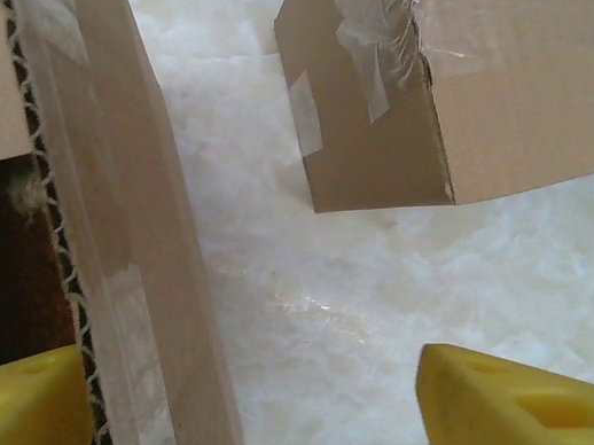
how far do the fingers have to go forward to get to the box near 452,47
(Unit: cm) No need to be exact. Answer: 7
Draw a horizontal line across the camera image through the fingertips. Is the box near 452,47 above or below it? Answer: above
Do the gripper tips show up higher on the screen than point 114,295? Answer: no
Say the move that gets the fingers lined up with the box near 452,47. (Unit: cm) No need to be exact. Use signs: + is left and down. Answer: [-6, -5]
